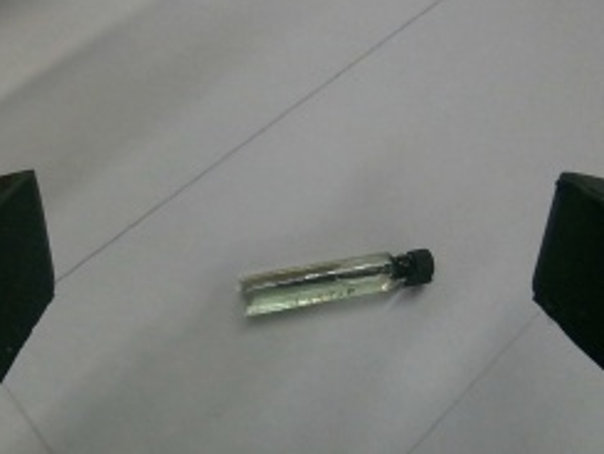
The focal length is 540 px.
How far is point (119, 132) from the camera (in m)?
0.161
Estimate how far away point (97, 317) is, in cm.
14.0
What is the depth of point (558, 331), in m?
0.145
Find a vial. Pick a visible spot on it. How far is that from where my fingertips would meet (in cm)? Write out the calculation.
Where the fingertips would meet: at (282, 218), depth ≈ 10.8 cm
Vial: at (292, 287), depth ≈ 13.8 cm
Ahead = object depth − fingertip depth = 13.8 − 10.8 = 3.0 cm
Right of the fingertips ≈ 0.4 cm
Down from the fingertips ≈ 1.6 cm
Total distance = √(ahead² + right² + down²) = √(3.0² + 0.4² + 1.6²) = 3.4 cm
